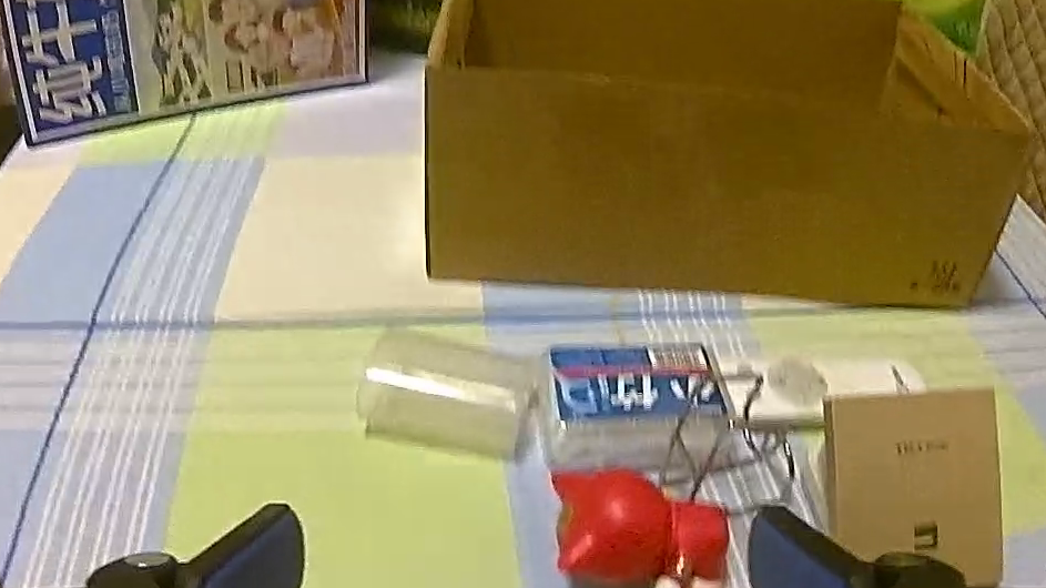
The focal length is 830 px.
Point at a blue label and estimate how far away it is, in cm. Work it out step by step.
Position in the image: (601, 381)
Endpoints: (554, 385), (716, 379)
Apparent span = sqrt((716 - 554)^2 + (385 - 379)^2) = 162 px
Real span ≈ 7.3 cm
Depth = focal length * real span / apparent span = 830 * 7.3 / 162 = 37.4 cm
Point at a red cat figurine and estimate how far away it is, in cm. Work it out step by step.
Position in the image: (619, 531)
Endpoints: (621, 582), (655, 484)
Apparent span = sqrt((655 - 621)^2 + (582 - 484)^2) = 104 px
Real span ≈ 3.8 cm
Depth = focal length * real span / apparent span = 830 * 3.8 / 104 = 30.3 cm
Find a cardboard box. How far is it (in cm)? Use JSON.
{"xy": [626, 125], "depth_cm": 38.6}
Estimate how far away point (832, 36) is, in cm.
55.7
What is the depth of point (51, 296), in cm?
41.8
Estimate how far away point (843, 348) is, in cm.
43.4
